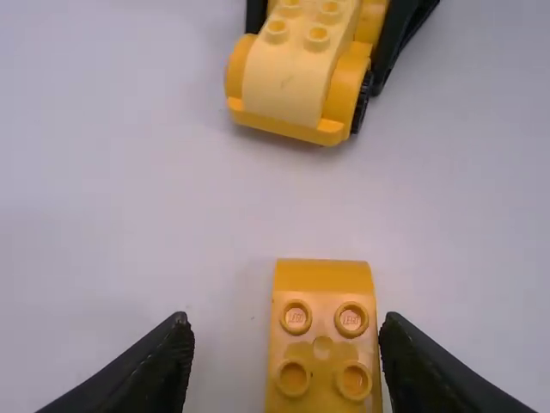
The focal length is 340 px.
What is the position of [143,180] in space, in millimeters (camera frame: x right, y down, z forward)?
(-62, -13, 150)

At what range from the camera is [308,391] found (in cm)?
8.9

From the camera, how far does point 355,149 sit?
151 millimetres

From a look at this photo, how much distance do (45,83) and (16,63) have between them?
2.9 cm

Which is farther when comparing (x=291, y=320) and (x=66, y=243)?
(x=66, y=243)

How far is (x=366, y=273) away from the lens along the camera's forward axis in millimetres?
107

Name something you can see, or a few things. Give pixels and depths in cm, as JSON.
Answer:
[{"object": "curved block", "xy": [322, 347], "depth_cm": 9.4}]

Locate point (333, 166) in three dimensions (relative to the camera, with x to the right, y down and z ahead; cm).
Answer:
(2.2, -1.9, 14.8)

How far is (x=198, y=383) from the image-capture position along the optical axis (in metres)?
0.112

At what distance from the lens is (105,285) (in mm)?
129

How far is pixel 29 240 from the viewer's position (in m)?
0.139

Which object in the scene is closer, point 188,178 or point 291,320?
point 291,320

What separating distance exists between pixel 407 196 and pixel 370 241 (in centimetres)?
2.6

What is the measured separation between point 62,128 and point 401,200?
16.7cm

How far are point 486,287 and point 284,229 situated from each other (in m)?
0.078

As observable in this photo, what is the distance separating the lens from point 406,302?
12.0 cm

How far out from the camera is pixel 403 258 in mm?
127

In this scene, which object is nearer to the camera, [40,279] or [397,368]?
[397,368]
